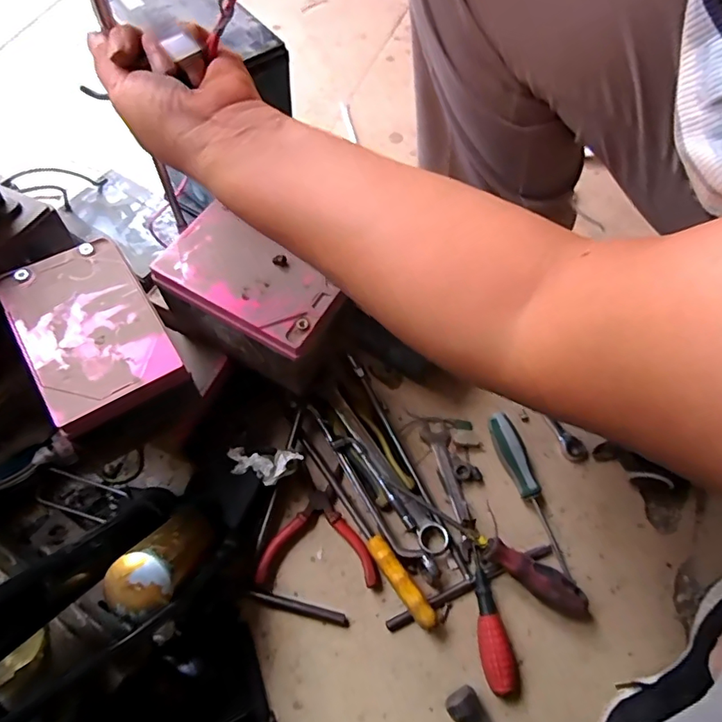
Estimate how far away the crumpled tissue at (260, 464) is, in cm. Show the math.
Edge pixels: (227, 455), (304, 459)
Physical span across the line of sight ≈ 7.6 cm
Span in the image = √((304 - 227)² + (459 - 455)²) = 77 px
Focal length ≈ 500 px
Distance = focal length × physical span / span in the image = 500 × 7.6 / 77 = 49.4 cm
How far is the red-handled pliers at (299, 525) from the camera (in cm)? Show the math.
Edge pixels: (254, 576), (380, 576)
Physical span across the line of sight ≈ 12.4 cm
Span in the image = 380 - 254 = 126 px
Distance = focal length × physical span / span in the image = 500 × 12.4 / 126 = 49.2 cm
